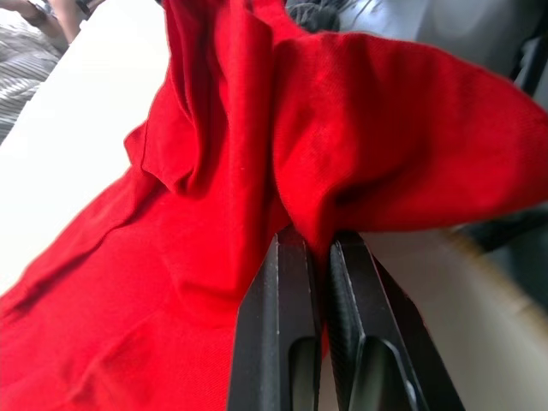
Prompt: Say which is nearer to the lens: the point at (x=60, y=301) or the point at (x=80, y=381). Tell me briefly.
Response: Should be the point at (x=80, y=381).

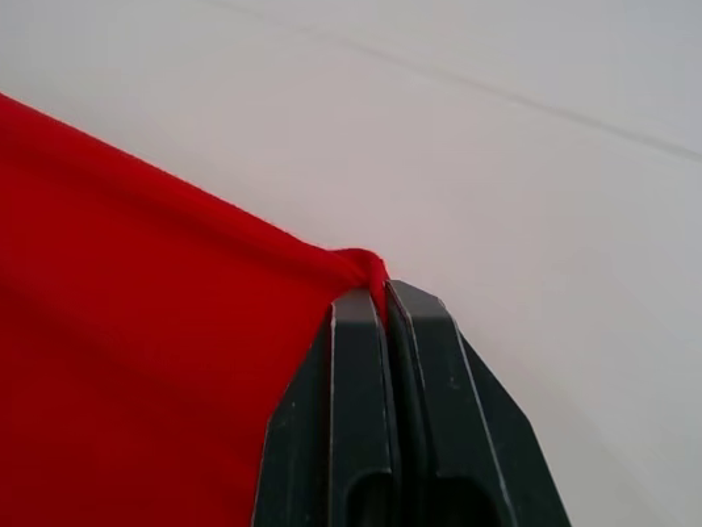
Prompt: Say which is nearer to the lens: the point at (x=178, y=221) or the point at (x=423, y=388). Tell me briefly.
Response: Should be the point at (x=423, y=388).

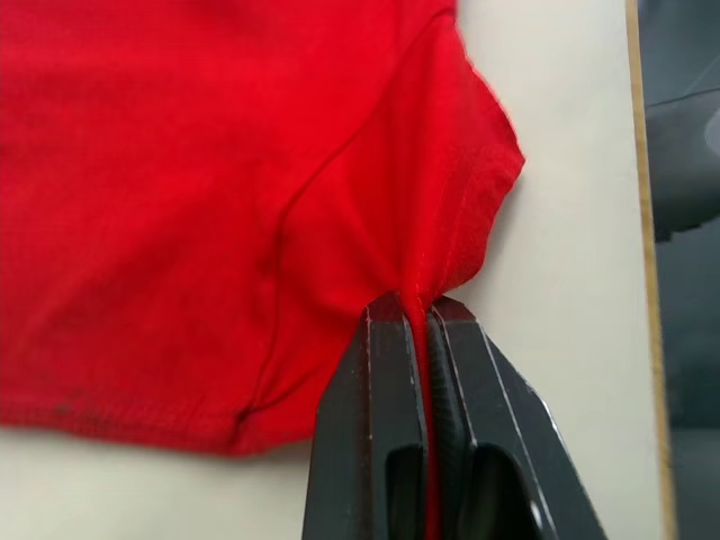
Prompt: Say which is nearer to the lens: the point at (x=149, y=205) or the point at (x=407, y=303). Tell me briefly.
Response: Should be the point at (x=407, y=303).

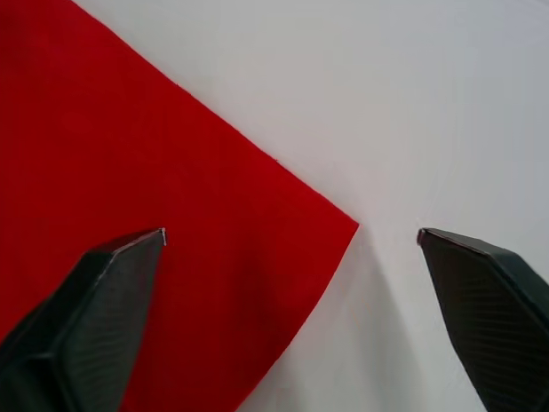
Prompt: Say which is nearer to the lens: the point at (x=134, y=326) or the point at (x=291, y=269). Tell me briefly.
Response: Should be the point at (x=134, y=326).

